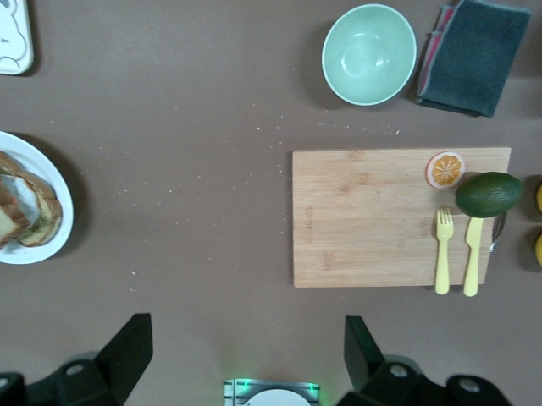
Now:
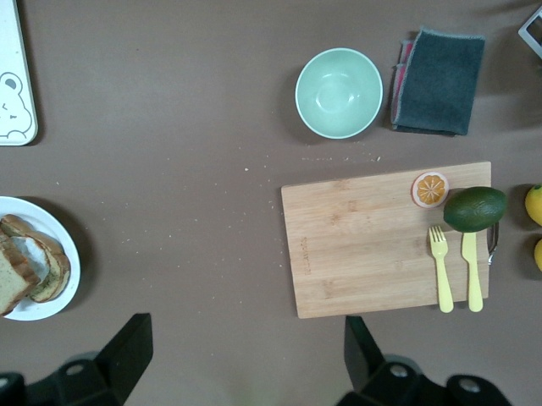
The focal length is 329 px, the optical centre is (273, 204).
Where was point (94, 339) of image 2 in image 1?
[83, 289]
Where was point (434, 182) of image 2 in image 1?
[450, 163]
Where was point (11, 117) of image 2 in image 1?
[3, 41]
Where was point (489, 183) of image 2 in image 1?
[505, 170]
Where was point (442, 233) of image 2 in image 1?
[450, 216]
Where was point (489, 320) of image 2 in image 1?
[481, 306]
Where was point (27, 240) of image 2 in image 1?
[17, 180]
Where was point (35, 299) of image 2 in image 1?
[23, 242]
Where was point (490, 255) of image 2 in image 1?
[493, 243]
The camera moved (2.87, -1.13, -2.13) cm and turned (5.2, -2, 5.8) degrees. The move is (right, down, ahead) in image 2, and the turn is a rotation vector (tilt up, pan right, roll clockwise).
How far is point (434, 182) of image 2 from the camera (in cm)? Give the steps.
Match in image 1: (450, 163)
Lens distortion: small
Without the rotation = (450, 163) rotated by (-5.2, 2, -5.8) degrees = (460, 174)
Shift in x = 460 − 434 = 26 px
Pixels from centre = 460 − 273 = 187 px
Depth = (focal length × move right − pixels from centre × move ahead) / shift = (329 × 2.87 − 187 × (-2.13)) / 26 = (944.23 − (-398.31)) / 26 = 1342.54 / 26 = 51.6 cm
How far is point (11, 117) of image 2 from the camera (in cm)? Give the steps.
Match in image 1: (3, 41)
Lens distortion: small
Without the rotation = (3, 41) rotated by (-5.2, 2, -5.8) degrees = (18, 106)
Shift in y = 106 − 117 = -11 px
Pixels from centre = 106 − 204 = -98 px
Depth = (focal length × move down − pixels from centre × move ahead) / shift = (329 × (-1.13) − (-98) × (-2.13)) / (-11) = (-371.77 − 208.74) / (-11) = -580.51 / (-11) = 52.8 cm
